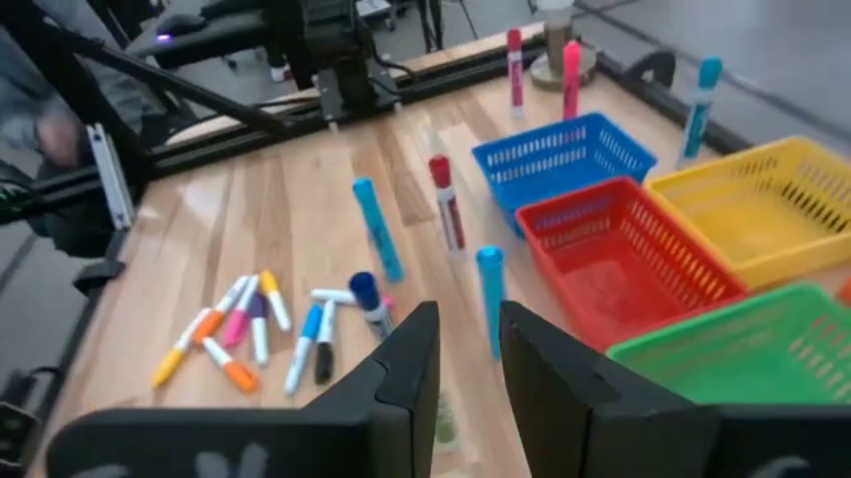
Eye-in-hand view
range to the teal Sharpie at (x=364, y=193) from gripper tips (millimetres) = 265
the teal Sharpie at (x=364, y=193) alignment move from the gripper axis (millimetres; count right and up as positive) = [-63, -33]
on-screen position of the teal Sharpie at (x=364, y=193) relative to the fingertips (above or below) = above
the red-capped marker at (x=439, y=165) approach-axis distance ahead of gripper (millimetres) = 263
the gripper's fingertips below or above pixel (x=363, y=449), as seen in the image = above
